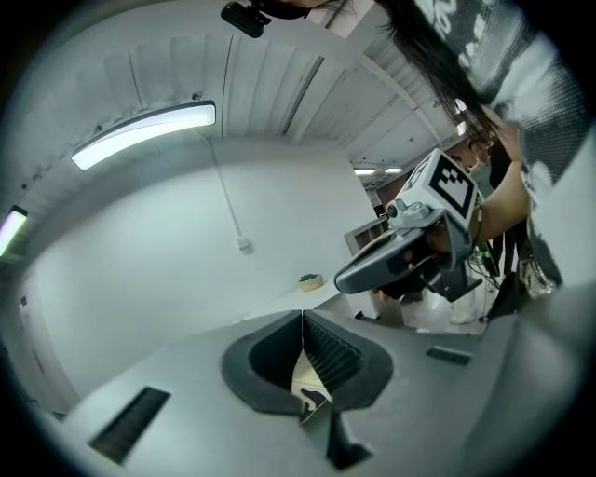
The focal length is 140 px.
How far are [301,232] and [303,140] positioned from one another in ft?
4.694

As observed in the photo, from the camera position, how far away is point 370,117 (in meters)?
1.811

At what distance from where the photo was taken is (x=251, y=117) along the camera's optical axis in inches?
49.93

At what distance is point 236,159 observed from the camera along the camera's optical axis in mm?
1339

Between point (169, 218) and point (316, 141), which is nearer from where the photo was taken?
point (169, 218)

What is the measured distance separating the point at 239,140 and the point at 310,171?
963 mm

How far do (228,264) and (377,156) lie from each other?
431.1 cm

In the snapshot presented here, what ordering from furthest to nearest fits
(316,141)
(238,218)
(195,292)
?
(316,141), (238,218), (195,292)

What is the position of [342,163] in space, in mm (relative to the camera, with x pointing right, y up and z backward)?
(686, 1196, -2019)

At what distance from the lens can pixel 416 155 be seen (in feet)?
11.522

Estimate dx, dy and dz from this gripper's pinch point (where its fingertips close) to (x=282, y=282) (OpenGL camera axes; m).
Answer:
(-0.158, -0.354, -1.152)

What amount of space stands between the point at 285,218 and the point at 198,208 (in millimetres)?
831

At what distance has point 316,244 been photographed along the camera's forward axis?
58.86 inches

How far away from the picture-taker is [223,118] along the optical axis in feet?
3.635

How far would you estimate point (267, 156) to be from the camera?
59.09 inches

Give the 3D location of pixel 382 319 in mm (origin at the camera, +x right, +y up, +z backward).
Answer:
(1067, -1029, -1501)

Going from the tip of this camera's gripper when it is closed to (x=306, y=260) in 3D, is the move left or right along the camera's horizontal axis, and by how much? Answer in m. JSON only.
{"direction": "right", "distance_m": 0.073}

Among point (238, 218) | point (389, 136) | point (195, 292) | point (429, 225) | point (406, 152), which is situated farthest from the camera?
point (406, 152)

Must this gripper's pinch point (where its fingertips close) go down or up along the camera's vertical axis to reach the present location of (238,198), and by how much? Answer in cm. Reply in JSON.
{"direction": "up", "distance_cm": 43.8}

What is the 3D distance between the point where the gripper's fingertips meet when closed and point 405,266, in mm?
101

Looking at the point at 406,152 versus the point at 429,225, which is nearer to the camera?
the point at 429,225

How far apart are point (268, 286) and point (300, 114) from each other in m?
1.996

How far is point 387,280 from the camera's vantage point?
125mm

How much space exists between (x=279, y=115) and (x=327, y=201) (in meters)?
1.231

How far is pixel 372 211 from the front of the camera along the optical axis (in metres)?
2.050

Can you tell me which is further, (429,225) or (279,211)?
(279,211)

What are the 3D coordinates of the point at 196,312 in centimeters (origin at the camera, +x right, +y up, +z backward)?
(-82.5, -59.8, -91.5)
